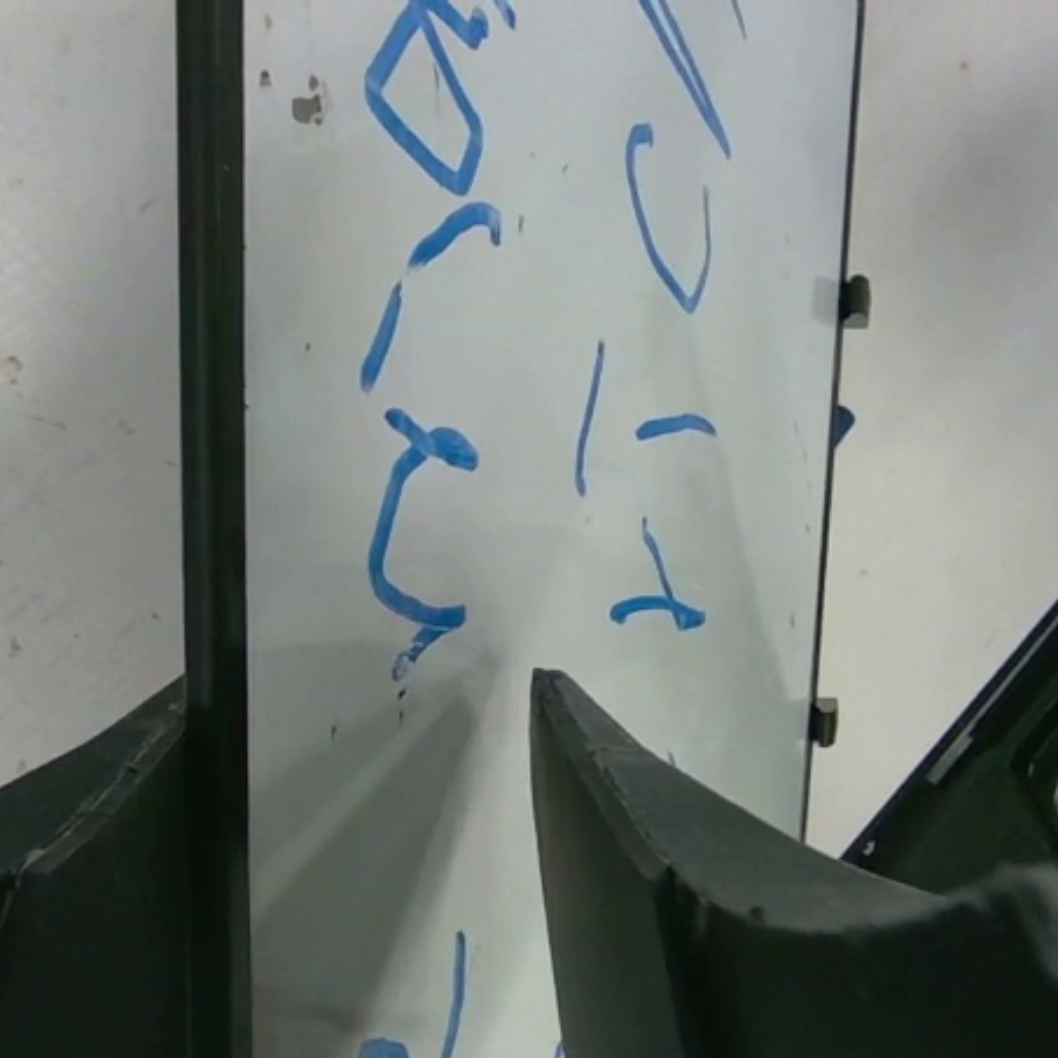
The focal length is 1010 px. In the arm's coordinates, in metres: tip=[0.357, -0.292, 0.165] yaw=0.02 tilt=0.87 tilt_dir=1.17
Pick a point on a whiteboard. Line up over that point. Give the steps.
Whiteboard: at (543, 176)
Spot straight below the gripper: (382, 687)
Offset right in the picture ~ 0.031 m
Offset up in the picture ~ 0.078 m
Picture right, in the arm's axes = (cos(yaw), sin(yaw)) = (cos(0.02), sin(0.02)) = (1.000, 0.020)
Picture up, in the arm's axes = (-sin(yaw), cos(yaw)) = (-0.020, 1.000)
Move = offset right * picture right + offset up * picture up = 0.031 * (1.000, 0.020) + 0.078 * (-0.020, 1.000) = (0.029, 0.079) m
New position = tip + move = (0.357, -0.292) + (0.029, 0.079) = (0.386, -0.213) m
Length of the move = sqrt(0.029**2 + 0.079**2) = 0.084 m
Lined up to begin with (within 0.02 m)? 0.084 >= 0.02, so no
